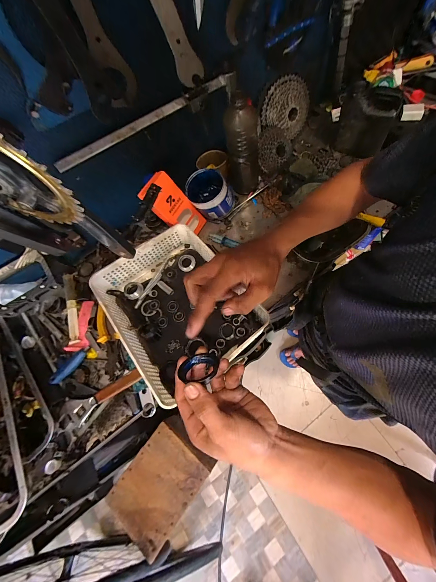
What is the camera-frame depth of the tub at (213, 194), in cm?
63.6
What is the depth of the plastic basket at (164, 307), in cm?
52.4
